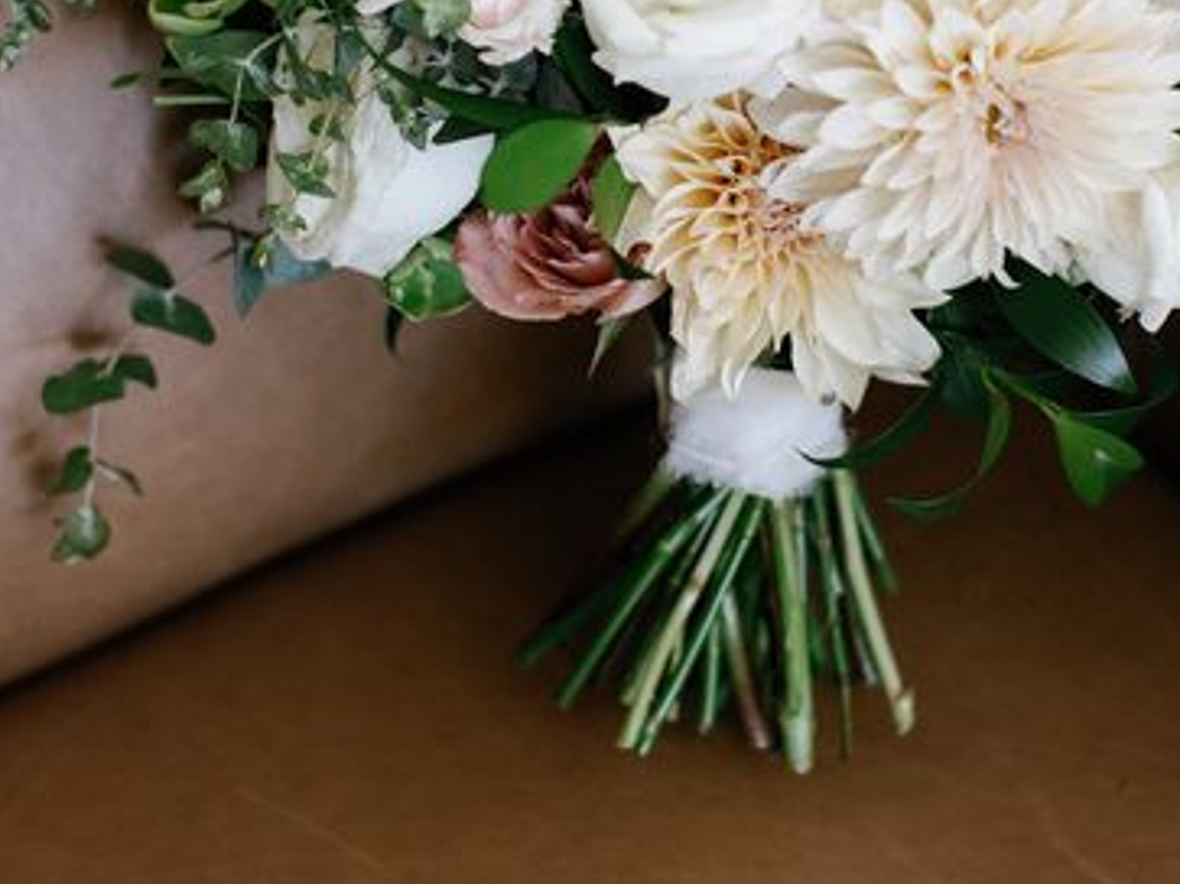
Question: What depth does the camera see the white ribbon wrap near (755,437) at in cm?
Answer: The camera's distance to the white ribbon wrap near (755,437) comes out to 97.9 centimeters.

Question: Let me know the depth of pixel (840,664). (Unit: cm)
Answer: The depth of pixel (840,664) is 101.8 centimeters.

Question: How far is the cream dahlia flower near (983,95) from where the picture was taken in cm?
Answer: From the lens, the cream dahlia flower near (983,95) is about 83.2 centimeters away.

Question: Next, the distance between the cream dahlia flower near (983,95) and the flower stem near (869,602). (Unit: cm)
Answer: The flower stem near (869,602) lies at a distance from the cream dahlia flower near (983,95) of about 24.8 centimeters.

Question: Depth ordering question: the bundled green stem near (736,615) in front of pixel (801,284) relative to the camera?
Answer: no

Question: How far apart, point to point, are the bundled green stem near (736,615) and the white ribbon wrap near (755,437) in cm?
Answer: The real-world distance between the bundled green stem near (736,615) and the white ribbon wrap near (755,437) is approximately 7.3 centimeters.

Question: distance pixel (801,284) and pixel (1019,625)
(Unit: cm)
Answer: Between pixel (801,284) and pixel (1019,625), the distance is 22.2 centimeters.

